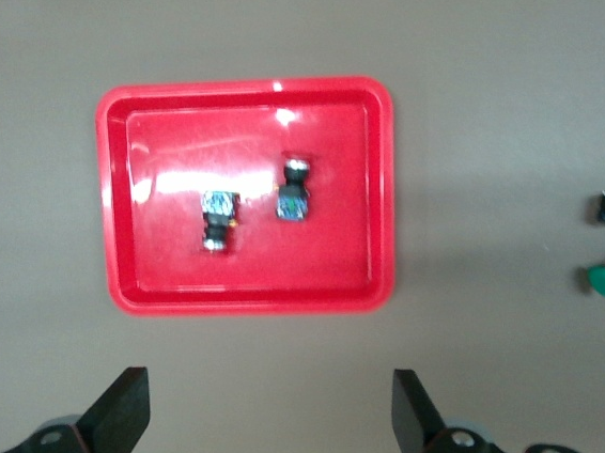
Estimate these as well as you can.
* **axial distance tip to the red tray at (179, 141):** 34 centimetres
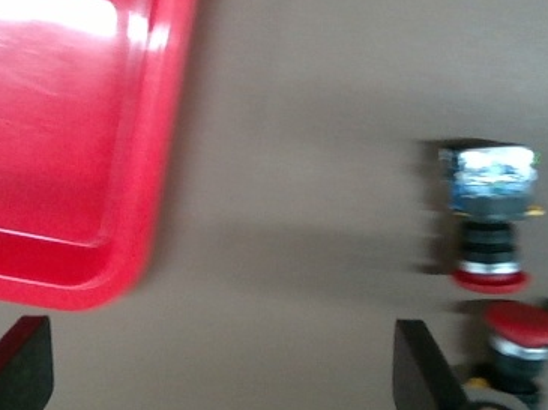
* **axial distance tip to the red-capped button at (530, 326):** 14 centimetres
